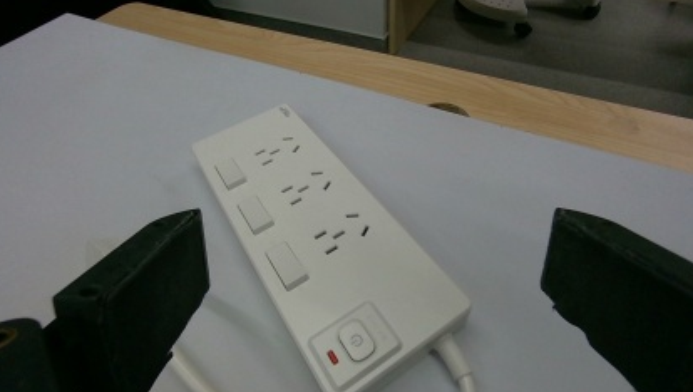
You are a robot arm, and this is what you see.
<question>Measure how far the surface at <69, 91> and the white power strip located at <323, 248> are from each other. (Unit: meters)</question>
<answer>Around 0.361 m</answer>
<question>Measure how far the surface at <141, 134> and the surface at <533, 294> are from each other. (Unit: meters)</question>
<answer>Around 0.337 m</answer>
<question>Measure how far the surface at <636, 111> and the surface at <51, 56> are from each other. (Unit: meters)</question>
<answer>Around 0.638 m</answer>
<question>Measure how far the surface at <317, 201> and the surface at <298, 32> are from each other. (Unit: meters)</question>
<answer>Around 1.508 m</answer>
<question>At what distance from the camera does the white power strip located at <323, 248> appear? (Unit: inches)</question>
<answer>Around 8.3 in</answer>
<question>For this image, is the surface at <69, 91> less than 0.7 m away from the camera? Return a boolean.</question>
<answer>True</answer>
